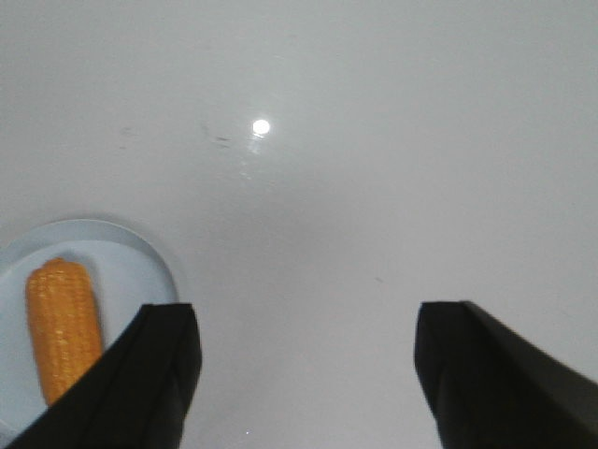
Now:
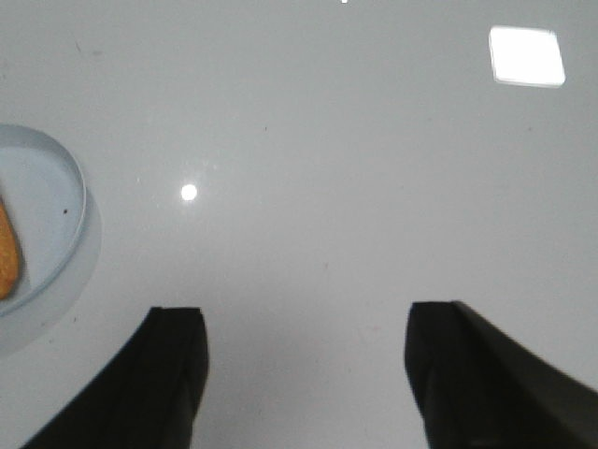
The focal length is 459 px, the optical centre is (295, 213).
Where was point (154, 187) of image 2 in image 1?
[252, 331]
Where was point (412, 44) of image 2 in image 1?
[575, 207]
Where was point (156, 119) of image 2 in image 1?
[268, 242]
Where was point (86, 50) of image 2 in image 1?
[209, 131]
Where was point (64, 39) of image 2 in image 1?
[189, 111]
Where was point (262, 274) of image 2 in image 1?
out of view
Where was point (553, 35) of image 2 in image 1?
out of view
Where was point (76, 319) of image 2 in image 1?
out of view
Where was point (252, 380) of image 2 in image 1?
out of view
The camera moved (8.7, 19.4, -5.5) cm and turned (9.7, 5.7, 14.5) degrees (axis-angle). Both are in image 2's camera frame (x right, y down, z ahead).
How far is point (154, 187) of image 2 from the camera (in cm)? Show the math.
Match in image 1: (252, 331)
Lens distortion: small
With the camera's turn undone = (252, 331) rotated by (-9.7, -5.7, -14.5) degrees = (245, 433)
Shift in y = 433 - 187 = 246 px
Pixels from centre = 433 - 213 = 220 px
Depth = (focal length · move down - pixels from centre · move ahead) / shift = (459 · 19.4 - 220 · (-5.5)) / 246 = (8904.6 - (-1210)) / 246 = 10114.6 / 246 = 41.1 cm
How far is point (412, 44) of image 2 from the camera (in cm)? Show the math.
Match in image 1: (575, 207)
Lens distortion: small
With the camera's turn undone = (575, 207) rotated by (-9.7, -5.7, -14.5) degrees = (516, 222)
Shift in y = 222 - 44 = 178 px
Pixels from centre = 222 - 213 = 9 px
Depth = (focal length · move down - pixels from centre · move ahead) / shift = (459 · 19.4 - 9 · (-5.5)) / 178 = (8904.6 - (-49.5)) / 178 = 8954.1 / 178 = 50.3 cm
